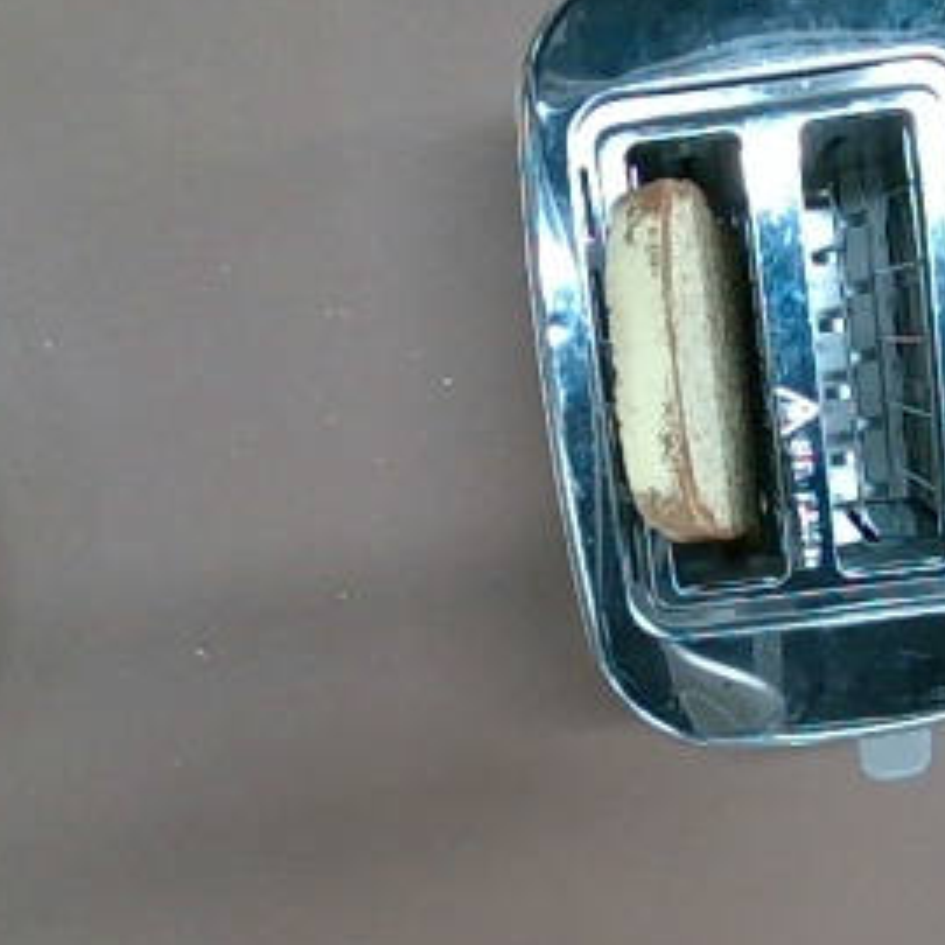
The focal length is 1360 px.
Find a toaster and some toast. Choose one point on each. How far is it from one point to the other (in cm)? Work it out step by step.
Toaster: at (785, 337), depth ≈ 41.5 cm
Toast: at (684, 358), depth ≈ 39.6 cm
Gap across the image ≈ 3.3 cm
Depth gap = 41.5 − 39.6 = 1.9 cm
Total distance = √(gap across the image² + depth gap²) = √(3.3² + 1.9²) = 3.8 cm
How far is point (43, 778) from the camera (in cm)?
65.1
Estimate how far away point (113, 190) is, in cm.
59.5
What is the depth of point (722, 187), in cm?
42.7
